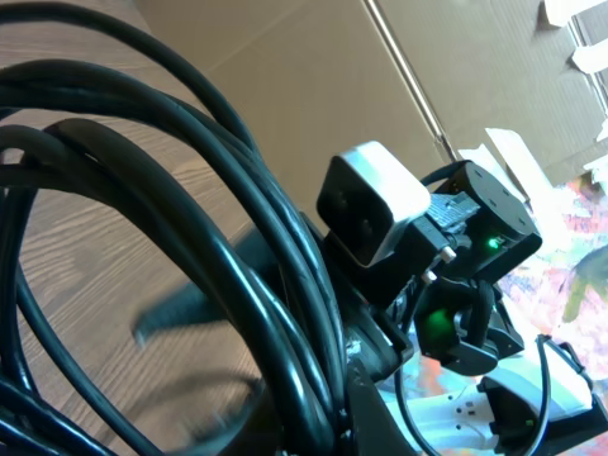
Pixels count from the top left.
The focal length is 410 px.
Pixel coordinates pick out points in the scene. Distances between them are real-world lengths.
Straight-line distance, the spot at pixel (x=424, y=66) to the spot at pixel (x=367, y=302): 78.2 cm.
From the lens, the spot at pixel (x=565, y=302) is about 99.2 cm away.
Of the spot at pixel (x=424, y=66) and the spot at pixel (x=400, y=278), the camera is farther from the spot at pixel (x=424, y=66).
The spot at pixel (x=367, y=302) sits 21.5 cm from the camera.
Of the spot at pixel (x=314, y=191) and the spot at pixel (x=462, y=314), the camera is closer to the spot at pixel (x=462, y=314).
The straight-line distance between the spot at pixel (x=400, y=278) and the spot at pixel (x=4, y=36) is 67.0 cm.
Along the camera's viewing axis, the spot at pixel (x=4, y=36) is 59.2 cm out.
